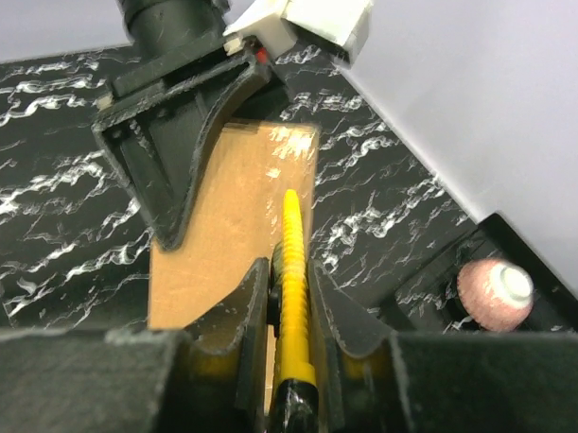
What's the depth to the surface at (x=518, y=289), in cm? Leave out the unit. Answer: 53.3
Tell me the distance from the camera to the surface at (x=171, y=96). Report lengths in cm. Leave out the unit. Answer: 19.7
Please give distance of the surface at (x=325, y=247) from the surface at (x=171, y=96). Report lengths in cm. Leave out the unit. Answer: 41.2
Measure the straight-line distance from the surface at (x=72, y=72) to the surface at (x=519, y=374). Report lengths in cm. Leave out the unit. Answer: 73.1
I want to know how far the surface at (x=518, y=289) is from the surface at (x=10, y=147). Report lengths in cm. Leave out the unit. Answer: 74.7
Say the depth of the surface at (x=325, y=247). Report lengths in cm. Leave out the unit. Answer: 57.5
